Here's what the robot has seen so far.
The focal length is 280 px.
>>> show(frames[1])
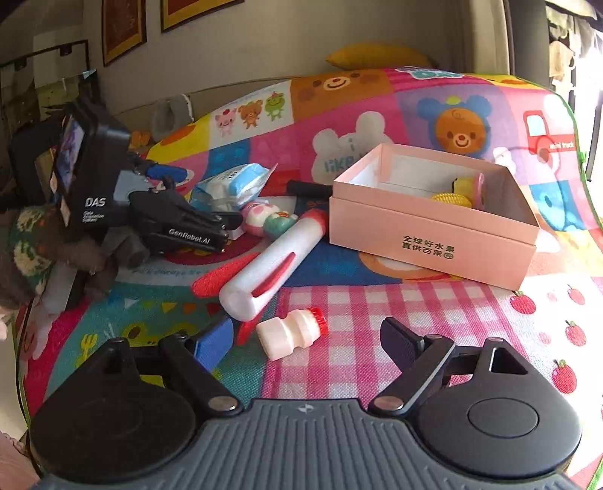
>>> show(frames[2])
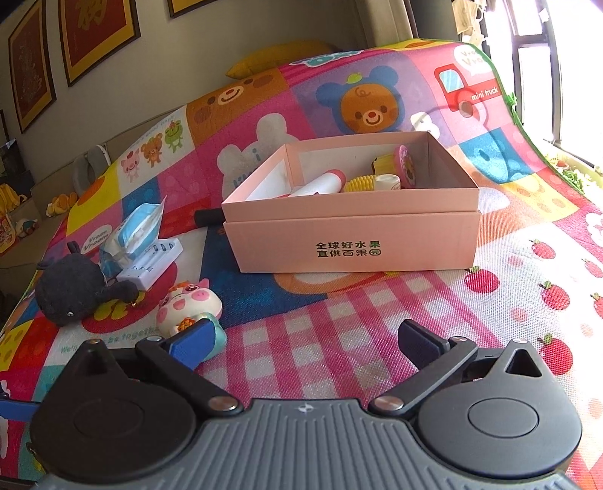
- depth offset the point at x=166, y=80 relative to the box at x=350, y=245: 86cm
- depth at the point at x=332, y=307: 19cm
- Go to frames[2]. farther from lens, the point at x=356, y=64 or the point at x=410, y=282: The point at x=356, y=64
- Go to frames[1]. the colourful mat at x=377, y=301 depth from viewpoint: 22cm
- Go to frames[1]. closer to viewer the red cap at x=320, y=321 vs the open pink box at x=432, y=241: The red cap
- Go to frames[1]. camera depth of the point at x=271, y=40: 110cm
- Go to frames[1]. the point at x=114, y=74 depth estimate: 155cm
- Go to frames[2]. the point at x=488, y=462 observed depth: 3cm
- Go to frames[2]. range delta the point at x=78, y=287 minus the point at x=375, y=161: -11cm
